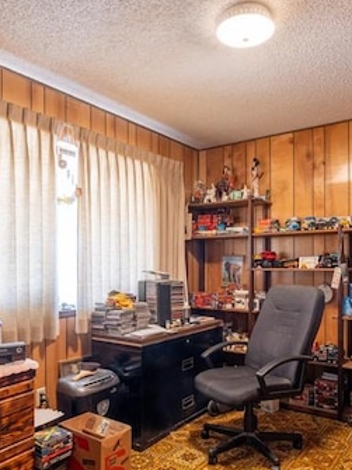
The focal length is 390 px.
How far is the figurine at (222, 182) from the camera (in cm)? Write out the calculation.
Opposite edges: (230, 168), (216, 199)
Physical size ≈ 34.7 cm
Size in the image = √((230 - 216)² + (199 - 168)²) = 34 px
Distance = focal length · physical size / size in the image = 390 · 34.7 / 34 = 398.0 cm
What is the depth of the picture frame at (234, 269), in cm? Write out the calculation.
Opposite edges: (233, 255), (233, 286)
Physical size ≈ 32.2 cm
Size in the image = 286 - 255 = 31 px
Distance = focal length · physical size / size in the image = 390 · 32.2 / 31 = 405.1 cm
